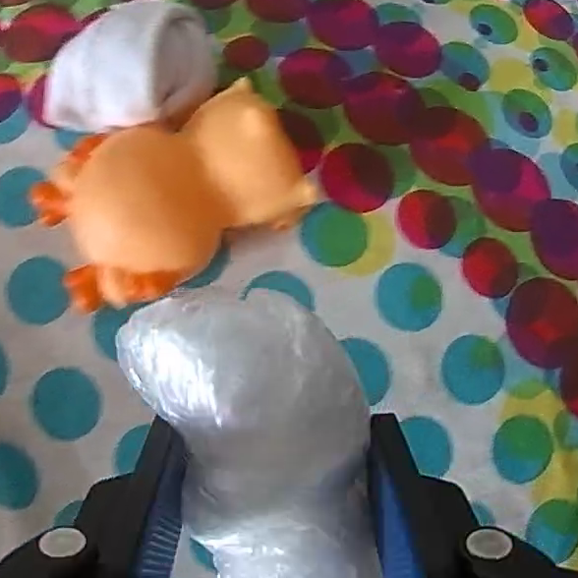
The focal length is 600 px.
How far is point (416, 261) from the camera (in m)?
0.213
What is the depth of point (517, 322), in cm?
20.9
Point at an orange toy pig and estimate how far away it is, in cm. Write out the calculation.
Position in the image: (149, 202)
Edge pixels: (73, 236), (294, 150)
Span in pixels = sqrt((294 - 73)**2 + (236 - 150)**2) = 237 px
Physical span ~ 7.0 cm
Distance = focal length * physical span / span in pixels = 600 * 7.0 / 237 = 17.7 cm
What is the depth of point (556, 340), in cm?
20.8
